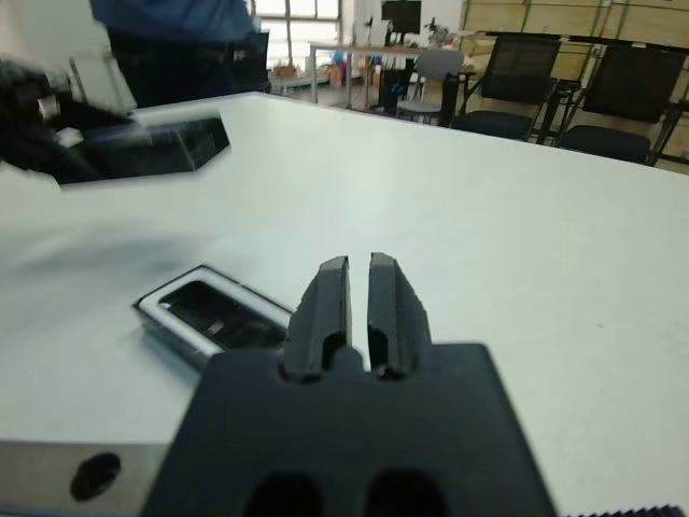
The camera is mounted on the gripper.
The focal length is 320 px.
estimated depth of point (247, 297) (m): 0.190
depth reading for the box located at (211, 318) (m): 0.178
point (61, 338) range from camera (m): 0.193
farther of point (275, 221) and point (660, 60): point (660, 60)
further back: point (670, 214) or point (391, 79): point (391, 79)
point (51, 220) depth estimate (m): 0.314
